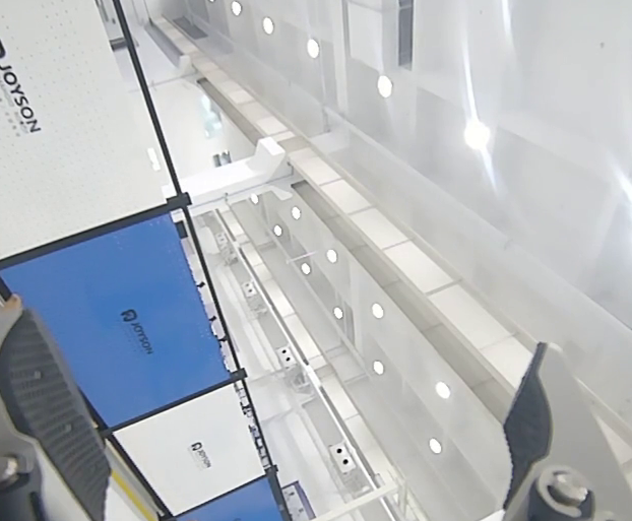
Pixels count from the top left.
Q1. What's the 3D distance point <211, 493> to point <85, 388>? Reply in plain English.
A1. Best guess: 1.76 m.

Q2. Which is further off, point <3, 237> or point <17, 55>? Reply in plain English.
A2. Point <3, 237> is deeper.

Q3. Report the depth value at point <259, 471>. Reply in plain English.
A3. About 4.21 m.

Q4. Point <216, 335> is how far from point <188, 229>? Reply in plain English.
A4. It's about 0.85 m.

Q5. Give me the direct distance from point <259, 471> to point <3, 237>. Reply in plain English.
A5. About 2.95 m, straight-line.

